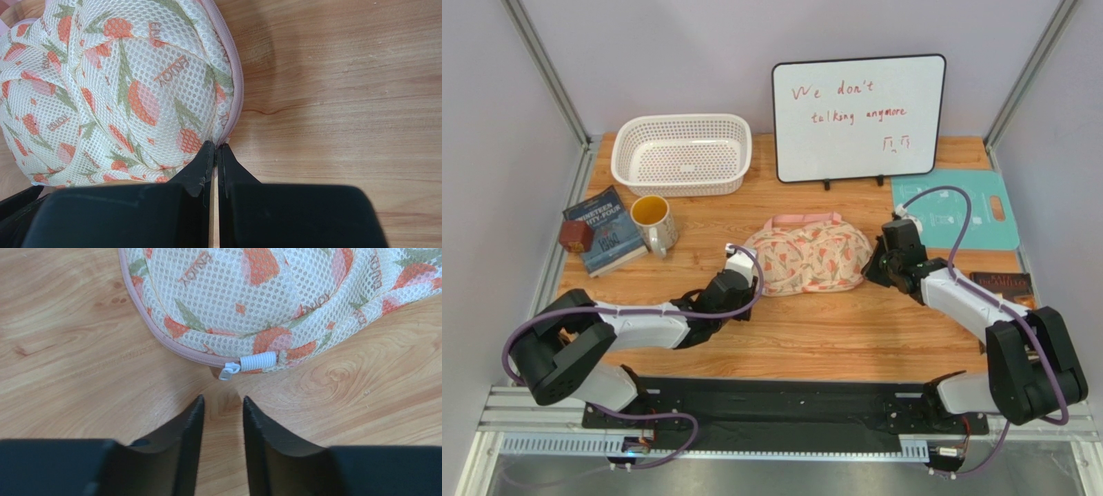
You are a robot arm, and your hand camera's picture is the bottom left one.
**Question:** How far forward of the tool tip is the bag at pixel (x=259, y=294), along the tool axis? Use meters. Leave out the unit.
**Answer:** 0.035

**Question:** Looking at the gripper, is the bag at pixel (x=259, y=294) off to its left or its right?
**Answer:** right

